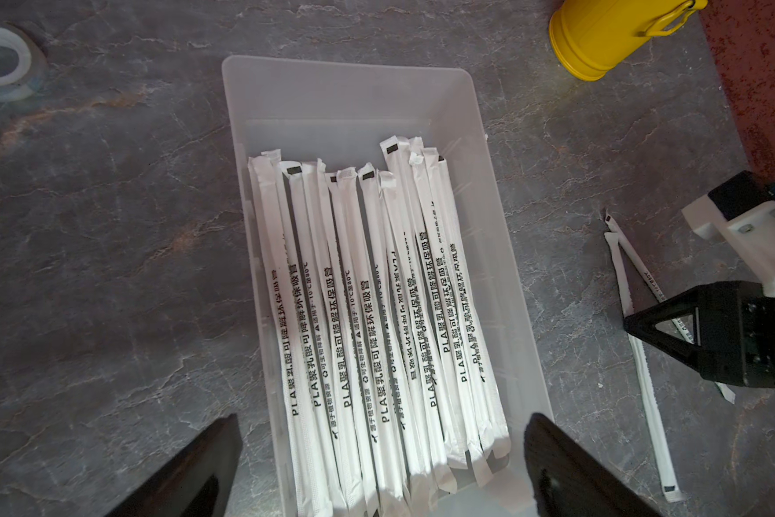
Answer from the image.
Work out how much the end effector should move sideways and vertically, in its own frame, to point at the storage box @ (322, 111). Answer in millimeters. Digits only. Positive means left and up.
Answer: (45, 82)
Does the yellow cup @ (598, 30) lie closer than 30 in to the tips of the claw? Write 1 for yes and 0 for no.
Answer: 1
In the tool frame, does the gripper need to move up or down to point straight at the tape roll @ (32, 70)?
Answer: up
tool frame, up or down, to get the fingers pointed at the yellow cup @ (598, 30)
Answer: up
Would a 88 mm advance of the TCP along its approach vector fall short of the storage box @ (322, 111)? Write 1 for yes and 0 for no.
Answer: 1
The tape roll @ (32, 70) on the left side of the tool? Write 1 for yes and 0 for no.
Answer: 1
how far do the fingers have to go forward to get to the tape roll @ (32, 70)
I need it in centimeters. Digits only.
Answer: 15.6
